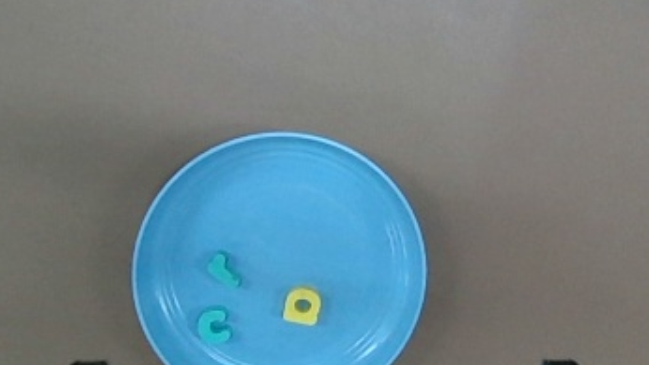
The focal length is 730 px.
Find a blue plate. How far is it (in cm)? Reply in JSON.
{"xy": [274, 219], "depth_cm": 50.8}
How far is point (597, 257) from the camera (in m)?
0.536
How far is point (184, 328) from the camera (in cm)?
50.5
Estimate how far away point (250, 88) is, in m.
0.504
